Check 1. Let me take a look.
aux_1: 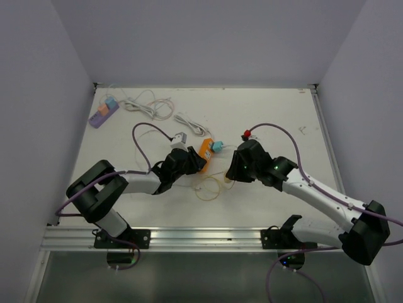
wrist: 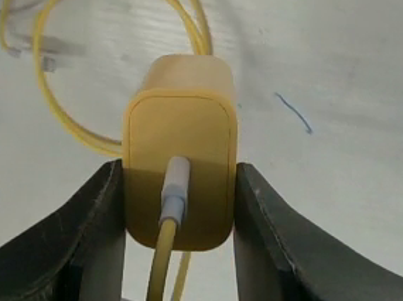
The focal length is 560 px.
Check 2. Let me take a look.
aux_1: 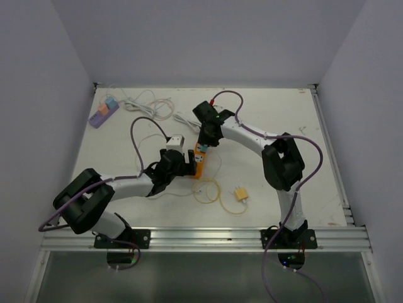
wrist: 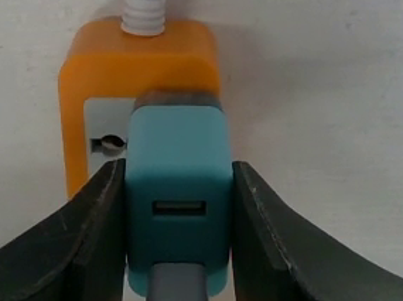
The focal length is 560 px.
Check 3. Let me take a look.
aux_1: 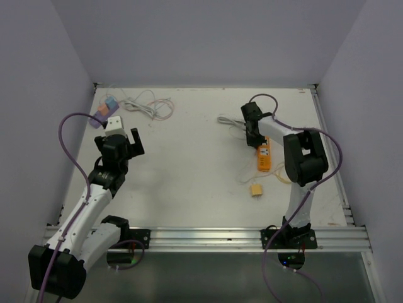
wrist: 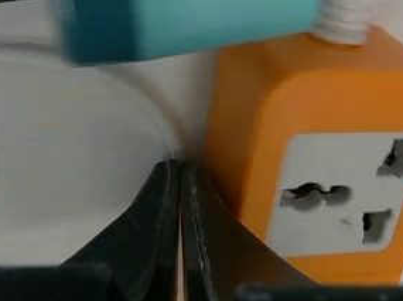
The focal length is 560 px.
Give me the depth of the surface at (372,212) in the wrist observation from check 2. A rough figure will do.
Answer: ~21 cm
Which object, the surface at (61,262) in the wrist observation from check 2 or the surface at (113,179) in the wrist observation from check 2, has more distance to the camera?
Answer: the surface at (113,179) in the wrist observation from check 2
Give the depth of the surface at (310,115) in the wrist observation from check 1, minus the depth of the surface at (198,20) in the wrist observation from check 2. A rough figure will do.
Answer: 7 cm
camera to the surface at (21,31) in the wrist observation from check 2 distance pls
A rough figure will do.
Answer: ~20 cm
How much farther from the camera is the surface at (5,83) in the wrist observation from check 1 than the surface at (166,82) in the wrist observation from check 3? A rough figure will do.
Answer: 17 cm
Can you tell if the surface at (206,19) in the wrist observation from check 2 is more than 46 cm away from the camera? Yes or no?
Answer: no
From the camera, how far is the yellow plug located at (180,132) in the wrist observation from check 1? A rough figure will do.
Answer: ~13 cm
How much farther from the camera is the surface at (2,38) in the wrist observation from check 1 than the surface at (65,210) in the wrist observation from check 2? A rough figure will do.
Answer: 18 cm
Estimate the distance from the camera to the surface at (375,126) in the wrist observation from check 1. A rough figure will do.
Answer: ~24 cm
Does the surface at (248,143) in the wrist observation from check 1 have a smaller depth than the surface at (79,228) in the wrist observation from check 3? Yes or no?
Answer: no
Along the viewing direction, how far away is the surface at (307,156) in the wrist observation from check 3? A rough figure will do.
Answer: ~12 cm
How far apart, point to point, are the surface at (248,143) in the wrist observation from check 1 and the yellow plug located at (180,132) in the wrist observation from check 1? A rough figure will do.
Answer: ~14 cm
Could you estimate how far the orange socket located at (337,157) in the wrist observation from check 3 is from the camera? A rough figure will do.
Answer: ~12 cm
